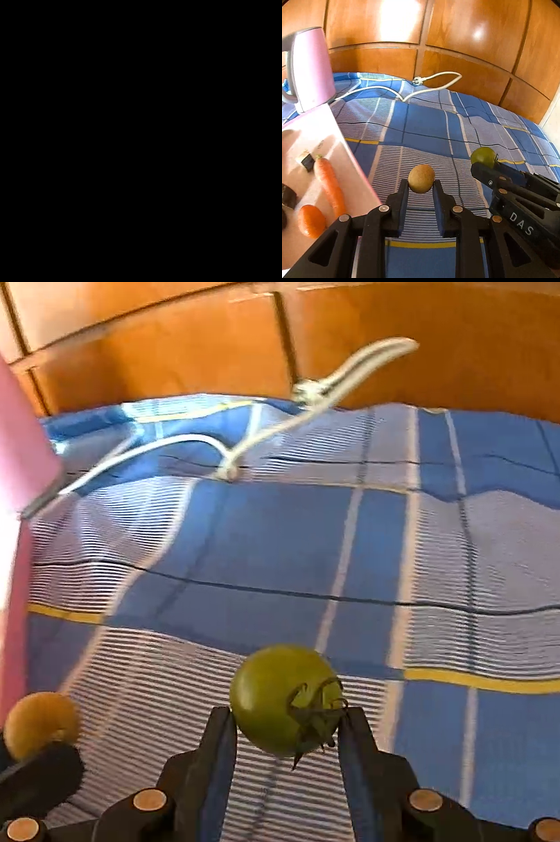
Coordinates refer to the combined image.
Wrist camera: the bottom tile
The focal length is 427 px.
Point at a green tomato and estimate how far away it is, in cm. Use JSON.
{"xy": [280, 700], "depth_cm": 10.9}
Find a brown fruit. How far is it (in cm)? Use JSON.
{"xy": [42, 724], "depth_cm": 12.1}
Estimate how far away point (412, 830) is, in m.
0.07
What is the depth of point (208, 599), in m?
0.25
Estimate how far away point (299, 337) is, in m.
0.39
